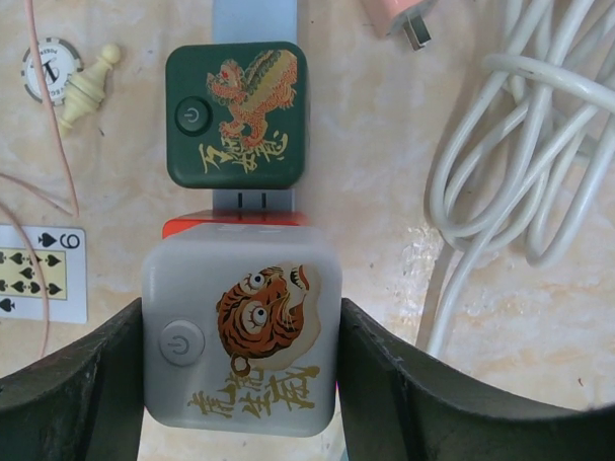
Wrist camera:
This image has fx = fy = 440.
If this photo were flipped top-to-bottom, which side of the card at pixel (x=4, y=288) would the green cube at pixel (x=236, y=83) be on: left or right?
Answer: right
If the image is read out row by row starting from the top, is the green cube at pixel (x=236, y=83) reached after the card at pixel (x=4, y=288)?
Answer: no
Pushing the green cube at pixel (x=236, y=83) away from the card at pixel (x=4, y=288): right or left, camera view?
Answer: right
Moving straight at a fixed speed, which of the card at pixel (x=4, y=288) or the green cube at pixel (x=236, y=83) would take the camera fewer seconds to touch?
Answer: the green cube
